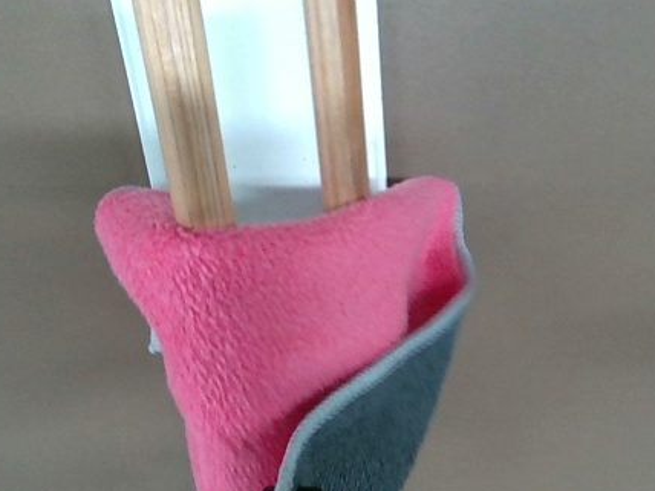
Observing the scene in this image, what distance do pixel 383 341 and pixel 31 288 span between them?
191 mm

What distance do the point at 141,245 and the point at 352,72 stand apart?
2.94 inches

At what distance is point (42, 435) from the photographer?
1.006 feet

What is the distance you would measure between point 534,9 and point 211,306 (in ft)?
0.684

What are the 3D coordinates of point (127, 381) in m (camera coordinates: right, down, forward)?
(-0.104, 0.071, 0.302)

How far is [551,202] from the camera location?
298mm

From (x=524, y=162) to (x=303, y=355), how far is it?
0.591ft

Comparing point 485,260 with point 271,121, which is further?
point 485,260

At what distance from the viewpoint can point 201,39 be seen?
0.137m

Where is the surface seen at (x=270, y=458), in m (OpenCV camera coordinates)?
(-0.016, 0.059, 0.159)

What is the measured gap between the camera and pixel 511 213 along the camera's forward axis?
29.8 centimetres

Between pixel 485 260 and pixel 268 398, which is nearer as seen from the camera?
pixel 268 398

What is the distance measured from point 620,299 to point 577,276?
31 mm

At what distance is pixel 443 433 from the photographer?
0.334 m

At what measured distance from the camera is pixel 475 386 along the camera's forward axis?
0.327 meters

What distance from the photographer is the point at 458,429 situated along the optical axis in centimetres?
33.5

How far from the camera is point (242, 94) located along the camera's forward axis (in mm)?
264

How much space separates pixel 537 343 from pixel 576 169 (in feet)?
0.314

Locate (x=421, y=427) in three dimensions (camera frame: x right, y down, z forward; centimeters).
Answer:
(2.9, 5.7, 18.0)

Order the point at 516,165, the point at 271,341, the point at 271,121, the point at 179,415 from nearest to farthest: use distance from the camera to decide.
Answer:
the point at 271,341
the point at 271,121
the point at 516,165
the point at 179,415

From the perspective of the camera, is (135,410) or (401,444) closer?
(401,444)

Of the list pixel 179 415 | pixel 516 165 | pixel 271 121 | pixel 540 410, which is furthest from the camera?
pixel 540 410

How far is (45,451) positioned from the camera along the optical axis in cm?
31.0
